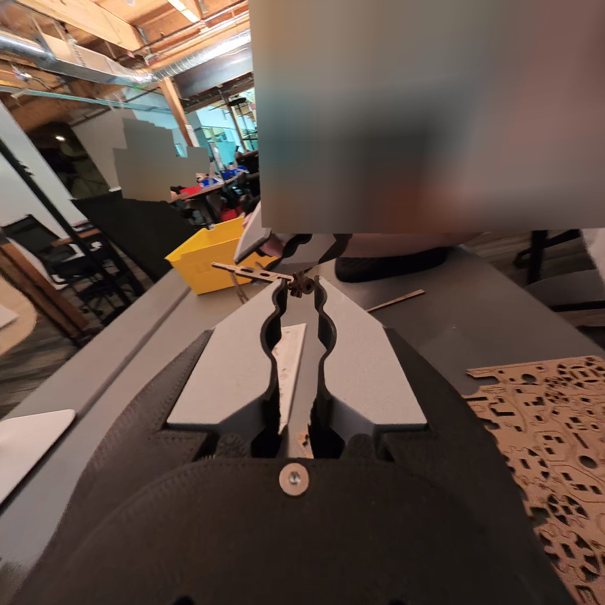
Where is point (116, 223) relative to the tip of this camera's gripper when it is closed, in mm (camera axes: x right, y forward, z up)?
(-657, 744, 265)

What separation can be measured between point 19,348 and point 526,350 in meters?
4.00

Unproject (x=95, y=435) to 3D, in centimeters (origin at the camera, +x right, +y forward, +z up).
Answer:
(-24.8, 30.5, -16.0)

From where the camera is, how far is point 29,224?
2295 mm

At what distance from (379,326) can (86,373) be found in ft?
1.76

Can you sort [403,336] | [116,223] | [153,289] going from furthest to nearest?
[116,223]
[153,289]
[403,336]

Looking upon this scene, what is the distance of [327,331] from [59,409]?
47.5 centimetres

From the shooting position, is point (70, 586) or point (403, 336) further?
point (403, 336)

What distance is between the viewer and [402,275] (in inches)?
16.04

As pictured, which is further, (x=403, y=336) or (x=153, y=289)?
(x=153, y=289)

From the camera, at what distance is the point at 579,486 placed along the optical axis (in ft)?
0.50

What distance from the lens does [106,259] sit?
2.12m

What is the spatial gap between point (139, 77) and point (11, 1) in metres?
1.75

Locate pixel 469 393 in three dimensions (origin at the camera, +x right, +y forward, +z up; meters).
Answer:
(0.145, 0.220, -0.079)

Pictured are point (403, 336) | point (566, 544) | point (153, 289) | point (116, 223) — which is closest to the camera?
point (566, 544)

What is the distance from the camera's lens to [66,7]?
3.28 meters

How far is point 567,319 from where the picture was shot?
53.7 centimetres

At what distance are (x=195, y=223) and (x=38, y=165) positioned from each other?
2.70m

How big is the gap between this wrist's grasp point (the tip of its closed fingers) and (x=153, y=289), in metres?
0.70

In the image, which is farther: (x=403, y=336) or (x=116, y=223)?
(x=116, y=223)

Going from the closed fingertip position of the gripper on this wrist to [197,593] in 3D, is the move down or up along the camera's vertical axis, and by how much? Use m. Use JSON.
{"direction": "down", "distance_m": 0.058}

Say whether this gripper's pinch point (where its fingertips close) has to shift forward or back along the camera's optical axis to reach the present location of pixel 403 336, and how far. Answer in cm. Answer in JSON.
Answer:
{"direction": "forward", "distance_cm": 14.5}

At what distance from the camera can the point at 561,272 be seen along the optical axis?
1.26 meters

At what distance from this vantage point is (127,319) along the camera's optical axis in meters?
0.58

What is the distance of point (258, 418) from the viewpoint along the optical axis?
0.07m

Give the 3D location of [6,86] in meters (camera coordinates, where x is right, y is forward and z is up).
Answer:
(-4.407, 3.779, 3.211)

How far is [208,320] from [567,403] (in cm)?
46.4
